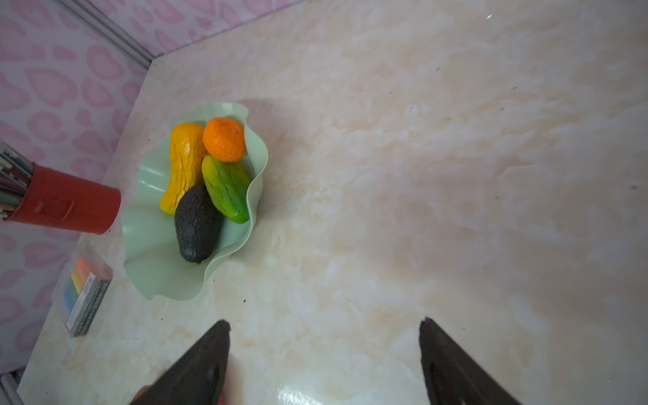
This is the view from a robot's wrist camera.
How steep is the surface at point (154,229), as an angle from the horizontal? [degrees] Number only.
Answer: 55
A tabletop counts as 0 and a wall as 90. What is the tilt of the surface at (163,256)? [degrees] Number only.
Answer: 61
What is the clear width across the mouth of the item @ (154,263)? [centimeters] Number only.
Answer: 20.8
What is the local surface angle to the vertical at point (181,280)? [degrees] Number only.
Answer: 34
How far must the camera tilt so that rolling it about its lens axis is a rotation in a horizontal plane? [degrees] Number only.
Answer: 30
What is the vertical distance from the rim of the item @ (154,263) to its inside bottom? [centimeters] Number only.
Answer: 5.7
